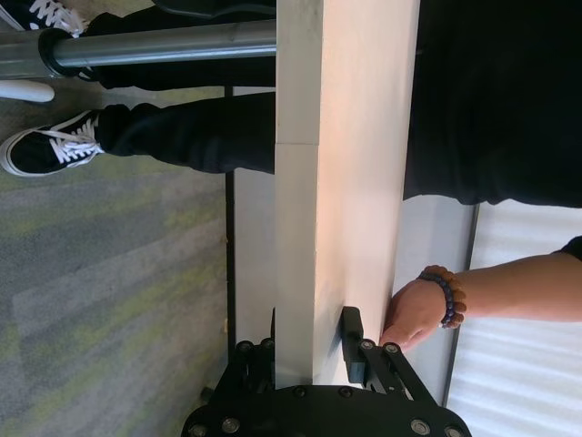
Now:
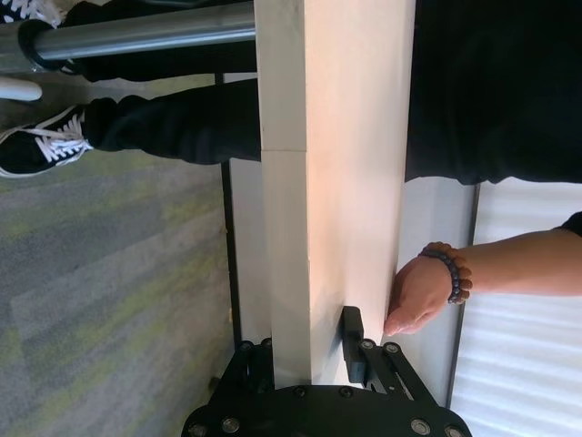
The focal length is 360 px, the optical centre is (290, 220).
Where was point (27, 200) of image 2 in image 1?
[36, 199]
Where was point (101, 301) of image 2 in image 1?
[100, 303]
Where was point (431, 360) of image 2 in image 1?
[425, 377]
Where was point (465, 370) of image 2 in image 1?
[458, 392]
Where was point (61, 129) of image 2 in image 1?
[75, 132]
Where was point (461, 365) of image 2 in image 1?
[454, 387]
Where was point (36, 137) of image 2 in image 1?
[51, 139]
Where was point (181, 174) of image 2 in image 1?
[186, 182]
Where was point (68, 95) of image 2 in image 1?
[83, 100]
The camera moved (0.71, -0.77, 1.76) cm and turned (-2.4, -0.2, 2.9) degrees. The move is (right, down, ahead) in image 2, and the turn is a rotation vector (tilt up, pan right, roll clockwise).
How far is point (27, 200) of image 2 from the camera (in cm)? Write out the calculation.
Same point in image 1: (36, 199)
Lens distortion: small
Without the rotation = (36, 199) rotated by (2.4, 0.2, -2.9) degrees = (36, 197)
Disparity in x = 36 - 27 = 9 px, too small to triangulate
Depth by eye ≈ 78.5 cm
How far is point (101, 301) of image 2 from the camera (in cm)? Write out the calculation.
Same point in image 1: (100, 303)
Lens distortion: small
Without the rotation = (100, 303) rotated by (2.4, 0.2, -2.9) degrees = (107, 296)
Disparity in x = 107 - 101 = 6 px, too small to triangulate
Depth by eye ≈ 98.9 cm
